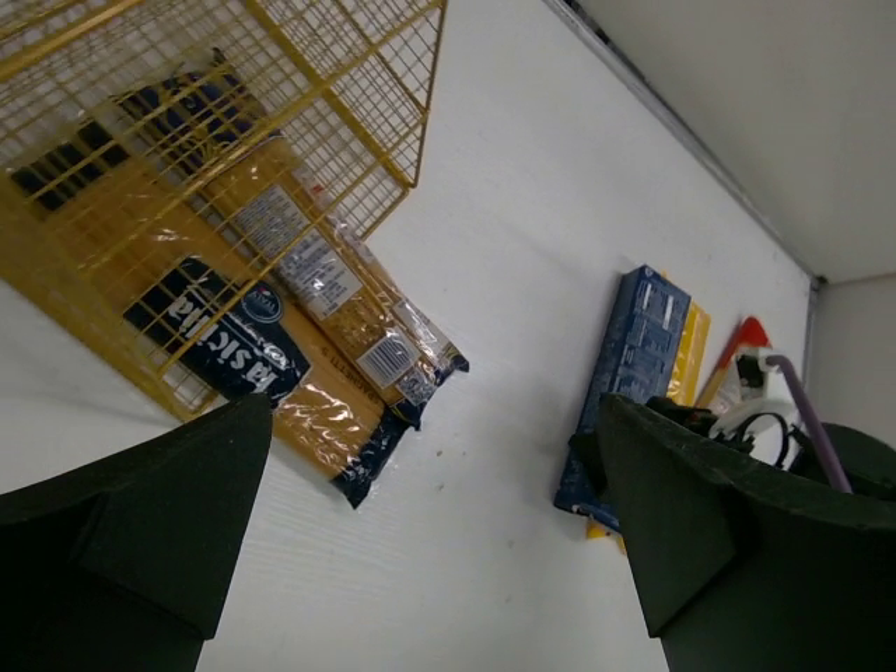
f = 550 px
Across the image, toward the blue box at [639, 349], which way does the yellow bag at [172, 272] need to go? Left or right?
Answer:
right
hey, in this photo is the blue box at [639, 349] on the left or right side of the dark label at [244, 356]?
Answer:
right
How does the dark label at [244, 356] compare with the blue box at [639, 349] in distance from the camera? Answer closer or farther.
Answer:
closer
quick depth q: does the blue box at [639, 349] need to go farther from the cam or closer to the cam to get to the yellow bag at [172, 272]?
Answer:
closer
